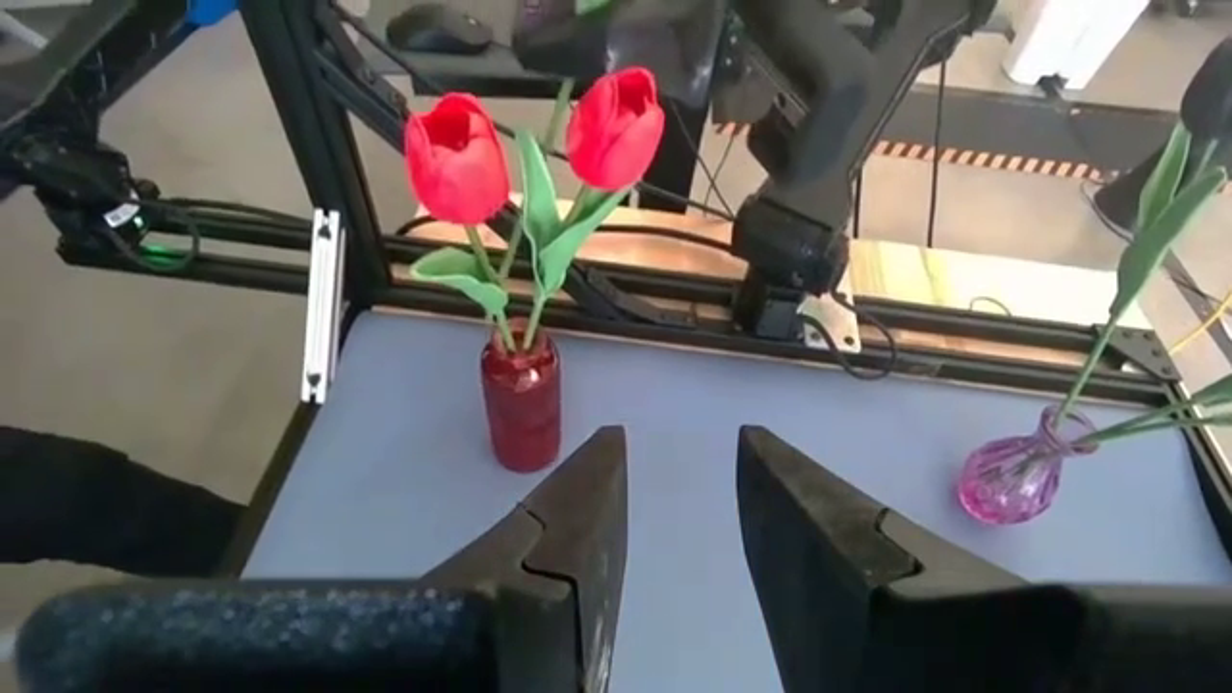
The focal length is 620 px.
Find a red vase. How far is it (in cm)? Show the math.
Location: (520, 374)
Endpoints: (485, 403), (558, 400)
Size in the image = sqrt((558 - 485)**2 + (403 - 400)**2) = 73 px
True size ~ 4.9 cm
Distance from the camera = focal length * true size / size in the image = 620 * 4.9 / 73 = 41.6 cm
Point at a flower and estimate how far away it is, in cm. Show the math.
Location: (455, 154)
Endpoints: (408, 177), (501, 146)
Size in the image = sqrt((501 - 408)**2 + (177 - 146)**2) = 98 px
True size ~ 3.8 cm
Distance from the camera = focal length * true size / size in the image = 620 * 3.8 / 98 = 24.0 cm
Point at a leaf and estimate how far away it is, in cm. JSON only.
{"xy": [447, 268], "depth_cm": 30.9}
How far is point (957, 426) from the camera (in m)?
0.536
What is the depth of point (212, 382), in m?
1.491
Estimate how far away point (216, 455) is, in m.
1.375
